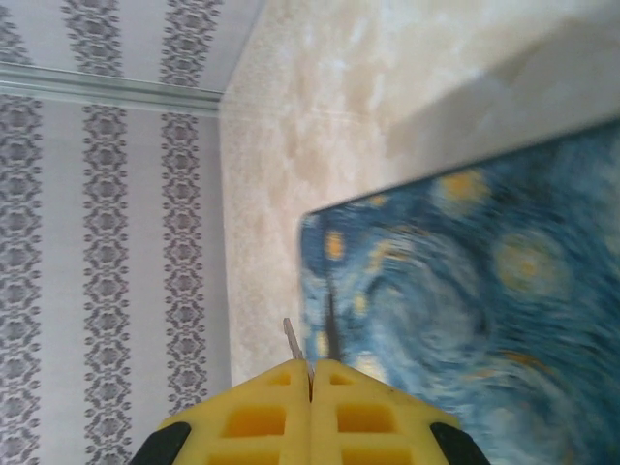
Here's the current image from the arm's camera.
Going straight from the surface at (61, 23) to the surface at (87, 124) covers 18.5 centimeters.
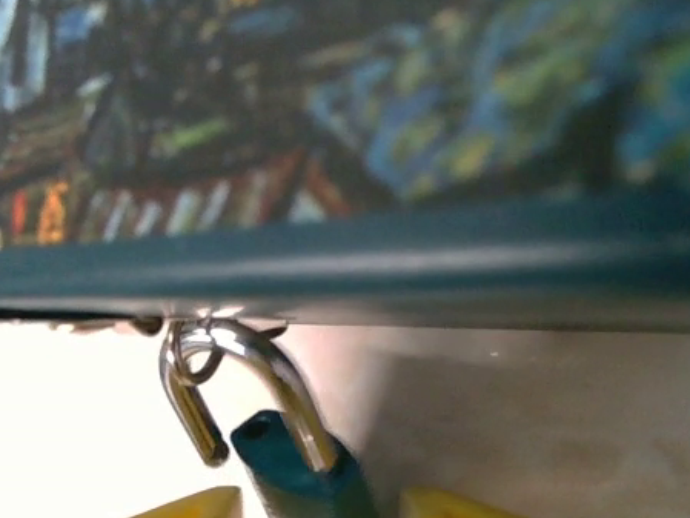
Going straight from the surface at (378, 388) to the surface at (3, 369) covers 12.3 centimeters.
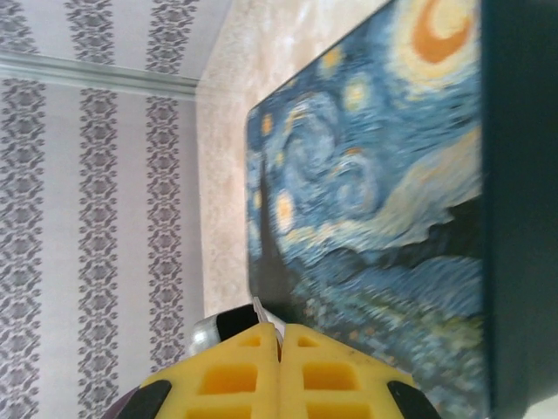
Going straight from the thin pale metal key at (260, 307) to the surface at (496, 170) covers 15.3 centimeters.
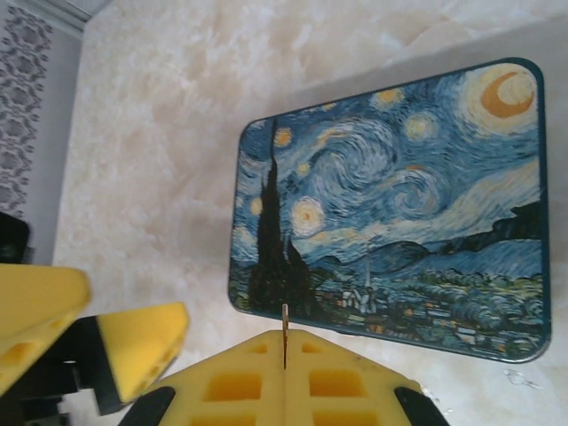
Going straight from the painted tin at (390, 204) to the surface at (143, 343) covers 16.8 centimeters.
